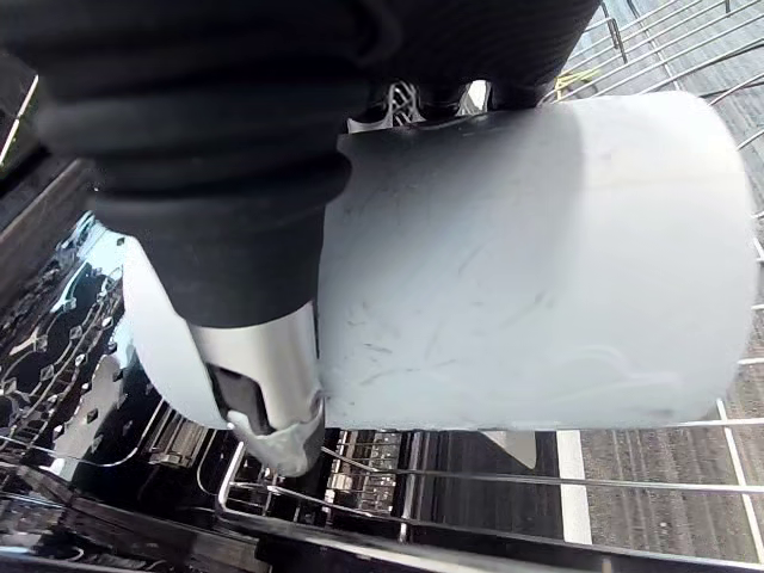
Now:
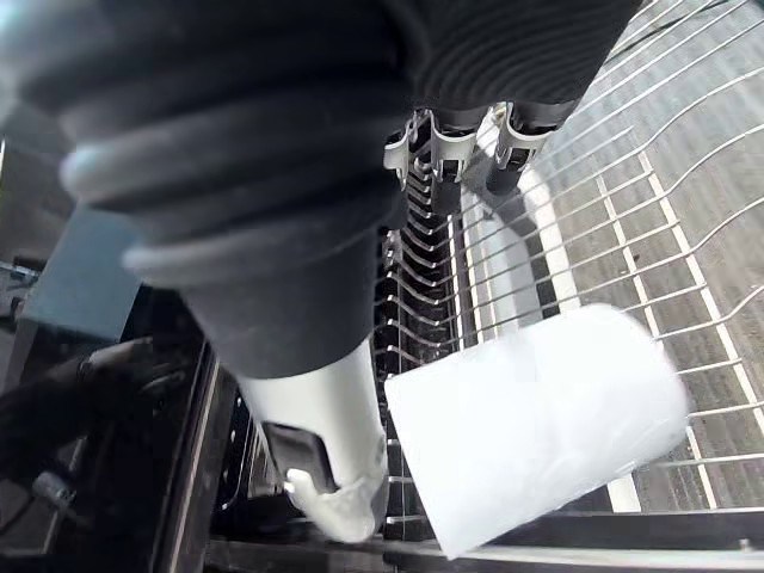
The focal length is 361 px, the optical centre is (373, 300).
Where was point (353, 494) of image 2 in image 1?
moved
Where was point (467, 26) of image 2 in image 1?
on the gripper
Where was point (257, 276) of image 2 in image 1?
on the gripper
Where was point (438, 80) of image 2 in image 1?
on the gripper
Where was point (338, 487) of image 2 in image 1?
moved
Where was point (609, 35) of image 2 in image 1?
on the gripper
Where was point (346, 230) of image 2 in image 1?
on the gripper
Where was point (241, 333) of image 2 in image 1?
on the gripper
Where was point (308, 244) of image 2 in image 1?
on the gripper
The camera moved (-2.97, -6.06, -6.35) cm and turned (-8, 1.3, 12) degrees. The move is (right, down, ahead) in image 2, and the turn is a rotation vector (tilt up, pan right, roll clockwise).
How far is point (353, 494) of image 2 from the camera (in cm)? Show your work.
In image 1: it moved, so can't triangulate
Estimated depth ≈ 8.5 cm
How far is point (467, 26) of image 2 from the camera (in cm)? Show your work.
In image 1: it moves with the camera, so can't triangulate
Estimated depth ≈ 5.5 cm
